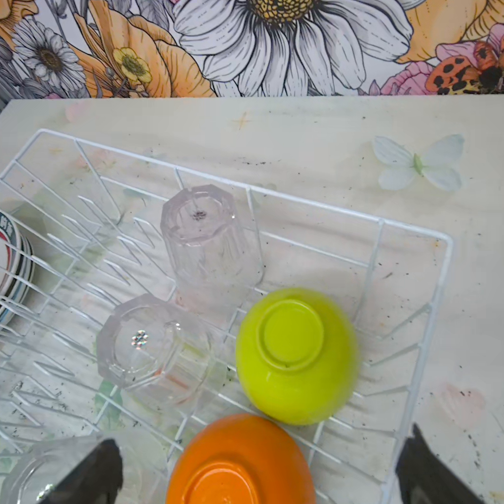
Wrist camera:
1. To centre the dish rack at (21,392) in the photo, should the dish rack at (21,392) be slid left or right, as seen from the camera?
right
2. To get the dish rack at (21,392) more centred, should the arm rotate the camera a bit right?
no
